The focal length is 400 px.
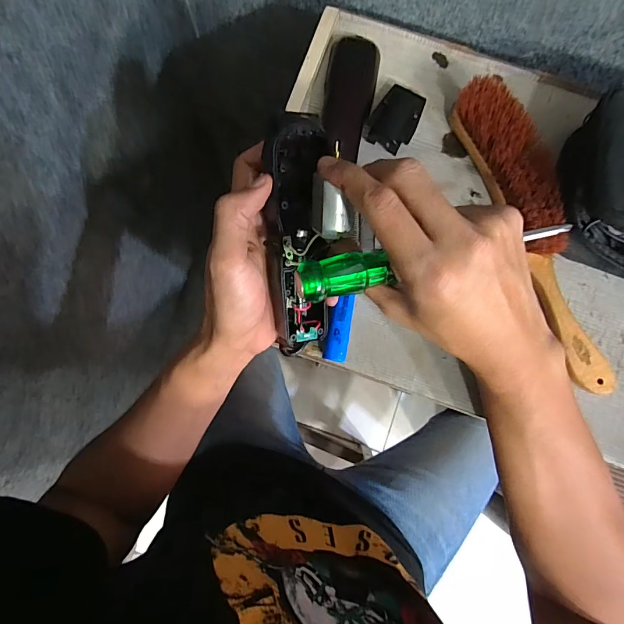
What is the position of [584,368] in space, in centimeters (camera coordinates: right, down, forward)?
(21.3, 4.4, 30.9)

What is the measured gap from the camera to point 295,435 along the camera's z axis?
66.8cm

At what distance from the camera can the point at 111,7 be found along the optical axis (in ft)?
1.389

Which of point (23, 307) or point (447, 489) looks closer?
point (23, 307)

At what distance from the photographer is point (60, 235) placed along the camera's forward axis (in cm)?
45.2

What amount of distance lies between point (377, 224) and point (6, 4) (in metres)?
0.363

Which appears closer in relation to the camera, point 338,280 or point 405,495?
point 338,280

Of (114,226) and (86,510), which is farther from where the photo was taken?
(114,226)

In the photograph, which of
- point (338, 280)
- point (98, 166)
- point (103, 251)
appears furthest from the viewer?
point (103, 251)

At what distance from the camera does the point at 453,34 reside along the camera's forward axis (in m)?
0.378

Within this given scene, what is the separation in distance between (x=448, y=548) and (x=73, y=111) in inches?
29.81

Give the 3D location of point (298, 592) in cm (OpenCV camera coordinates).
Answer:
(-1.1, 22.2, 31.2)

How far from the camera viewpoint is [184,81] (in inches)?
23.57

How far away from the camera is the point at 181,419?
328 mm

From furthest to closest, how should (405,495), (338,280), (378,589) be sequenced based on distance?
(405,495)
(378,589)
(338,280)

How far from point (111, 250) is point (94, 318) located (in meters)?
0.103

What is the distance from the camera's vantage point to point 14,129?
1.170ft

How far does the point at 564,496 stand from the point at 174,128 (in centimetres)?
66.7

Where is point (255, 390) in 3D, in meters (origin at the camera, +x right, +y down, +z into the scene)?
(-0.096, 0.134, 0.674)

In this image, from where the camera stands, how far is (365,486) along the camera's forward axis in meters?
0.624

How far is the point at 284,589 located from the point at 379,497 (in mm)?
342

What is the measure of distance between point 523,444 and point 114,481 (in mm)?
335

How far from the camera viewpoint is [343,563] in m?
0.406
